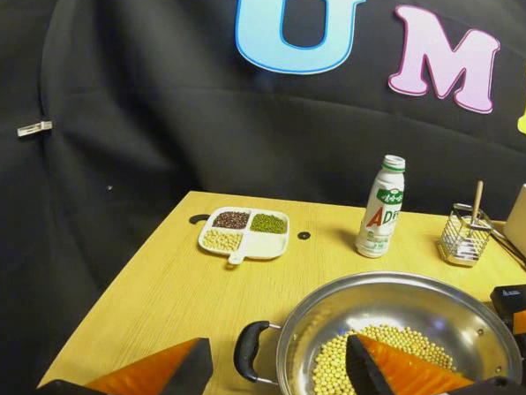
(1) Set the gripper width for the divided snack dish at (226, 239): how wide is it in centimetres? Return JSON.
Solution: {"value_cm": 16.4}
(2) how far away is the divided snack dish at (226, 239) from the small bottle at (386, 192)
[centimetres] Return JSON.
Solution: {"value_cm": 29.5}
